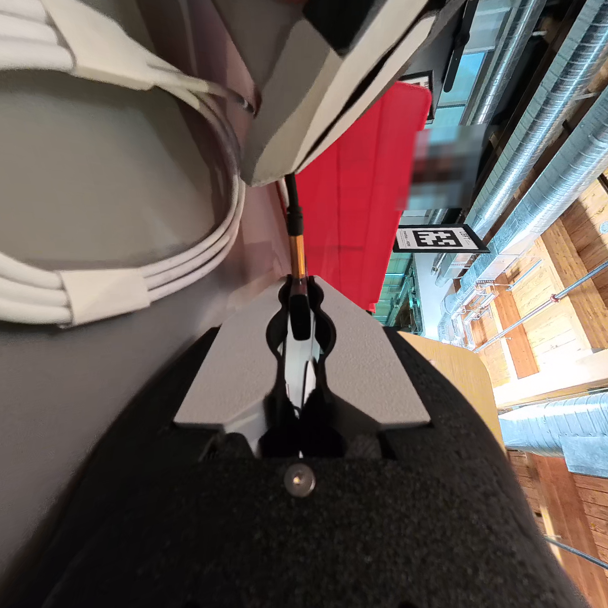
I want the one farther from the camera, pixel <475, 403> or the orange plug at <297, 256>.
pixel <475, 403>

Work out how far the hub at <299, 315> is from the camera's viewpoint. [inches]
4.5 inches

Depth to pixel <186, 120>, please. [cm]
9.4 centimetres

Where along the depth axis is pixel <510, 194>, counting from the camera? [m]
3.453 metres

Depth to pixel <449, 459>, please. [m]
0.056 metres

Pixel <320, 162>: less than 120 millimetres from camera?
no

